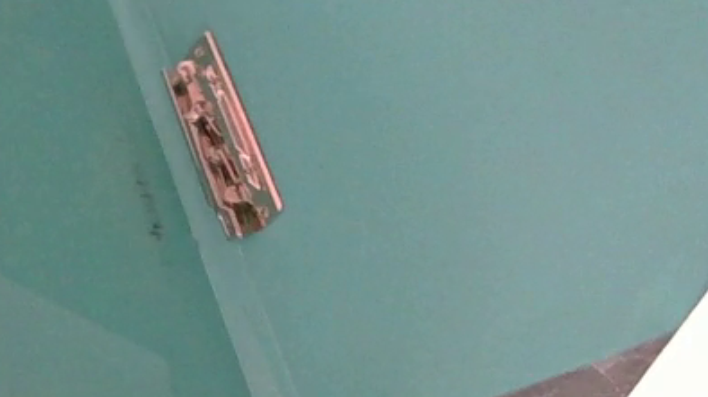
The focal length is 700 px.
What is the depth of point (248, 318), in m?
0.342
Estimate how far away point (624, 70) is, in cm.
20.7
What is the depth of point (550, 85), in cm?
22.3
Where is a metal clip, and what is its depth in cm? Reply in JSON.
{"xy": [223, 158], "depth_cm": 33.6}
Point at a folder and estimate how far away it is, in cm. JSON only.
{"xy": [477, 87], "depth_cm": 24.2}
